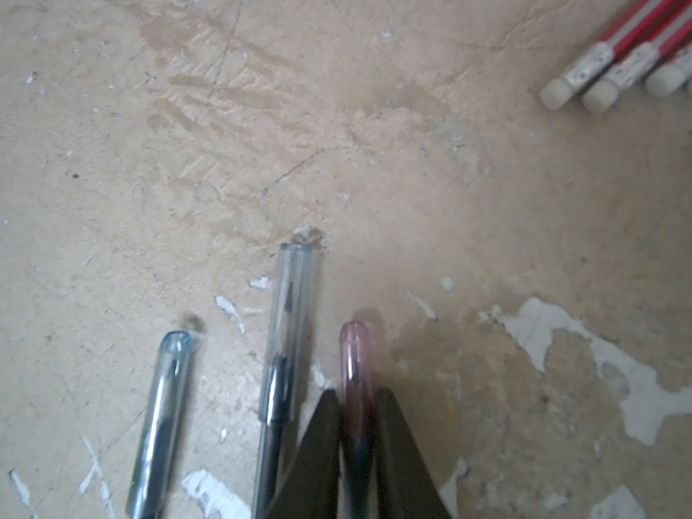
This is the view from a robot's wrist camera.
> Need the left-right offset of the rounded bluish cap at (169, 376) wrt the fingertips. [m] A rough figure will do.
Looks like 0.06 m to the left.
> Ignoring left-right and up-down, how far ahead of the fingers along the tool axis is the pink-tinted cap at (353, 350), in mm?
8 mm forward.
